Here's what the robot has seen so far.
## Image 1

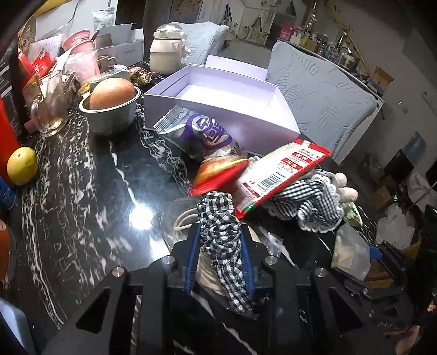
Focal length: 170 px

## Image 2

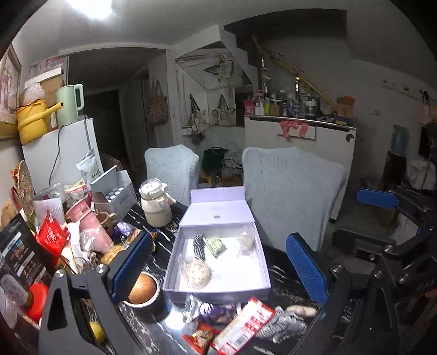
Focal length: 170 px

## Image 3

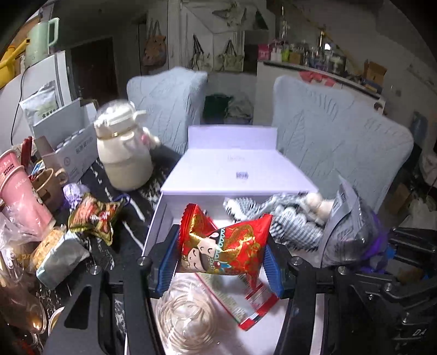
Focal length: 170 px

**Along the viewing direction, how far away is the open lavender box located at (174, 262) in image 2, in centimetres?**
38.5cm

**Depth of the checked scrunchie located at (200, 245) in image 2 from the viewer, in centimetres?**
44.5cm

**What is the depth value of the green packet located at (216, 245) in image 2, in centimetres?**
45.0cm

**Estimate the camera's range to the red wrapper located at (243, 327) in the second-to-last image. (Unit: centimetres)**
22.1cm

